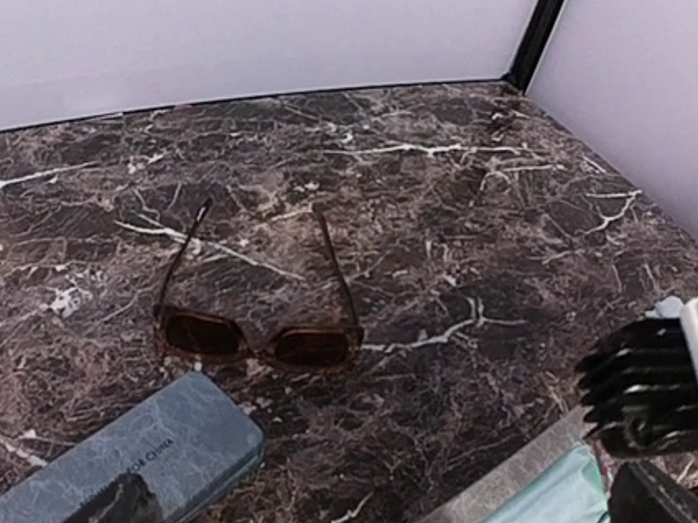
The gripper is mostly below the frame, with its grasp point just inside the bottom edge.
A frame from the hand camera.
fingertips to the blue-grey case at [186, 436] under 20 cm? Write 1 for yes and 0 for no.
0
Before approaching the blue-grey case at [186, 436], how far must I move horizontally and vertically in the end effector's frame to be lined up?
11.1 cm left / 15.0 cm down
